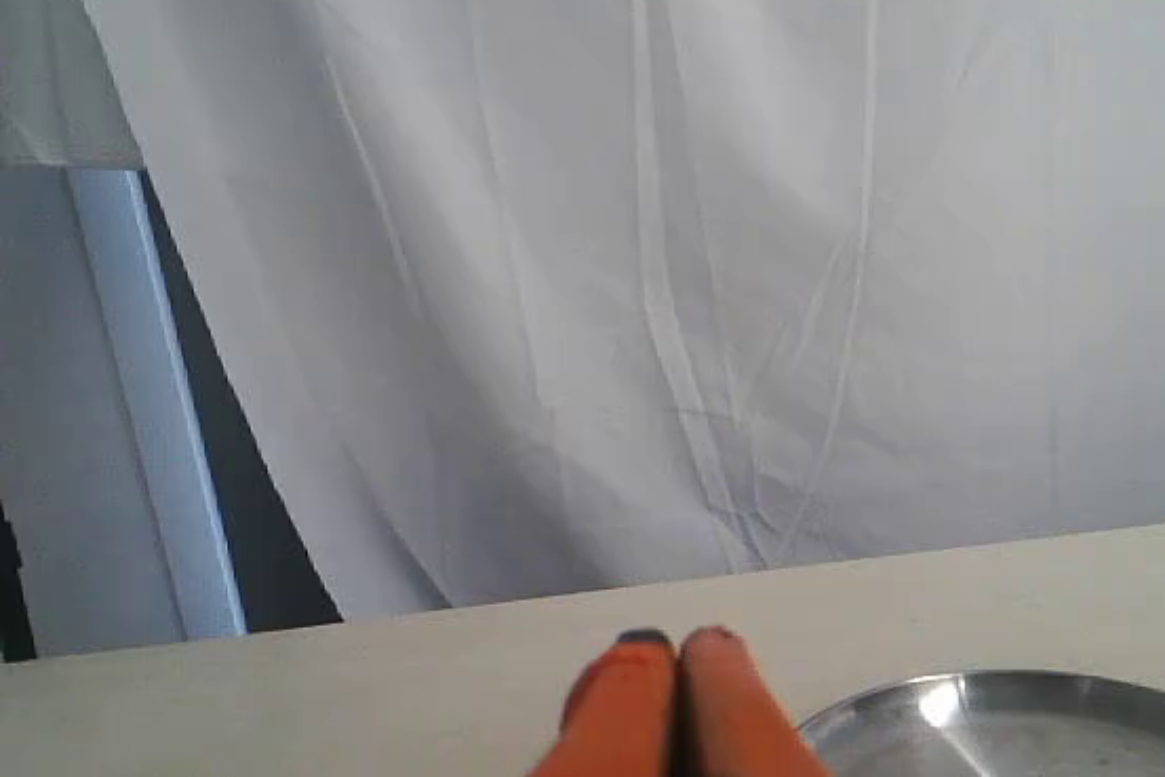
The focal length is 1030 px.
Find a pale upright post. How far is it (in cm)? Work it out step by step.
Pixel: (159, 390)
Edges: (126, 410), (190, 395)
Size in the image = √((190 − 126)² + (410 − 395)²) = 66 px
Real size ≈ 5.6 cm
Distance = focal length × real size / size in the image = 1030 × 5.6 / 66 = 87.4 cm
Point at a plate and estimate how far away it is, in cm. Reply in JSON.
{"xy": [1012, 691], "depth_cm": 52.1}
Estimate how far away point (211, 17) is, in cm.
75.0
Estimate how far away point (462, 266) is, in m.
0.790
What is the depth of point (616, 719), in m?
0.093
